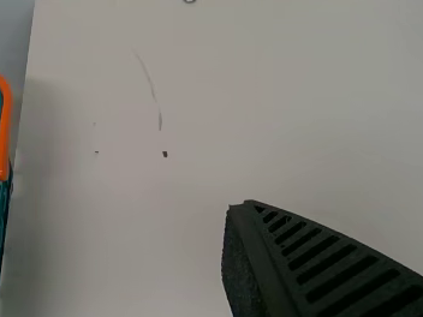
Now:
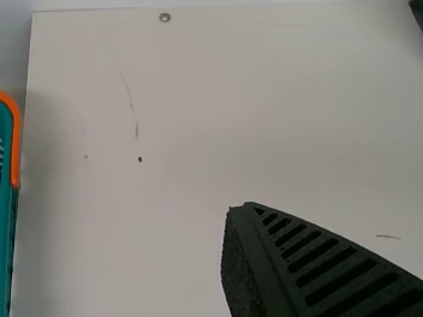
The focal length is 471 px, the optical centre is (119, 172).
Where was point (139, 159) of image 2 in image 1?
[164, 153]
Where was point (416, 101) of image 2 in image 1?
out of view
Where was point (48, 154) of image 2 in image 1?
[49, 150]
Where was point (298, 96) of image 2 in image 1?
[359, 79]
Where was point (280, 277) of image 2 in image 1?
on the gripper
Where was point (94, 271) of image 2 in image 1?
[106, 297]
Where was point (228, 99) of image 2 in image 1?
[272, 84]
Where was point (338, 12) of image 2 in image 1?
out of view
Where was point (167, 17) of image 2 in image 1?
out of view
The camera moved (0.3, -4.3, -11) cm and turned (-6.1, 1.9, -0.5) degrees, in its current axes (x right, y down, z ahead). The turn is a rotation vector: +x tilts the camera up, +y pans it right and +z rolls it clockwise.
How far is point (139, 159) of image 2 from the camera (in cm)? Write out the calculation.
In image 1: (164, 153)
Lens distortion: small
With the camera's turn undone = (164, 153) rotated by (6.1, -1.9, 0.5) degrees = (149, 103)
Shift in y = 103 − 159 = -56 px
Pixels from centre = 103 − 172 = -69 px
Depth = (focal length × move down − pixels from centre × move ahead) / shift = (471 × (-4.3) − (-69) × (-11)) / (-56) = (-2025.3 − 759) / (-56) = -2784.3 / (-56) = 49.7 cm
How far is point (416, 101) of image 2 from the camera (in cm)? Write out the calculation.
In image 1: out of view, so can't triangulate
Depth ≈ 53.0 cm
